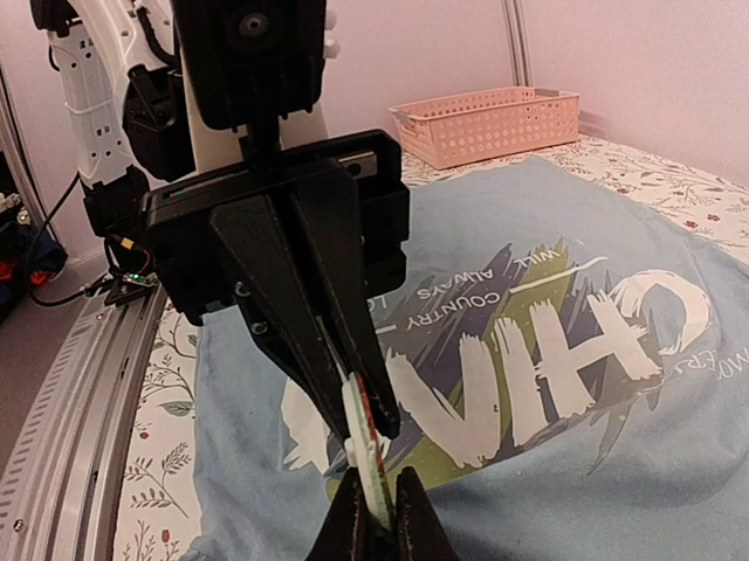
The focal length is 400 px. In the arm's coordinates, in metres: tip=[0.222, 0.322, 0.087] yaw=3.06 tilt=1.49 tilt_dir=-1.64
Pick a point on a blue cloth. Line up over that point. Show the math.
Blue cloth: pixel (565, 336)
Going straight down, the gripper lands at: (381, 482)
Error right in the image ≈ 0.107 m
Error up in the image ≈ 0.128 m
Image right, in the arm's axes = (cos(yaw), sin(yaw)) = (cos(3.06), sin(3.06)) = (-0.997, 0.082)
Image up, in the arm's axes = (-sin(yaw), cos(yaw)) = (-0.082, -0.997)
Move = error right × image right + error up × image up = 0.107 × (-0.997, 0.082) + 0.128 × (-0.082, -0.997) = (-0.117, -0.119) m
New position = tip + move = (0.222, 0.322) + (-0.117, -0.119) = (0.105, 0.203) m
Length of the move = √((-0.117)² + (-0.119)²) = 0.167 m
Already lined up (within 0.02 m)? 0.167 ≥ 0.02, so no
